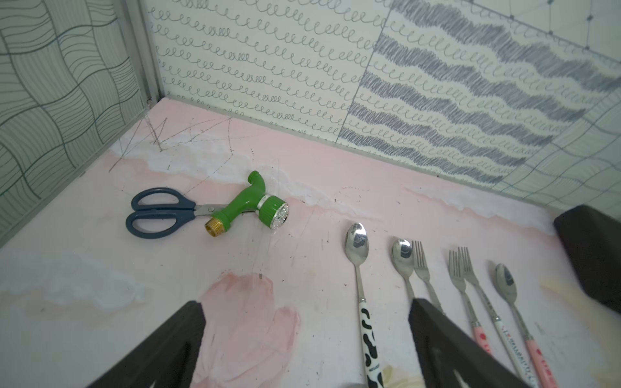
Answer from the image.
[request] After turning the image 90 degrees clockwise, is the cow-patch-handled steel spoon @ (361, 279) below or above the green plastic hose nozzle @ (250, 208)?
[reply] Below
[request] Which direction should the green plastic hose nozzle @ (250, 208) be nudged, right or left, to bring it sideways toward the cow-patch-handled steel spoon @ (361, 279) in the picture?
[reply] Right
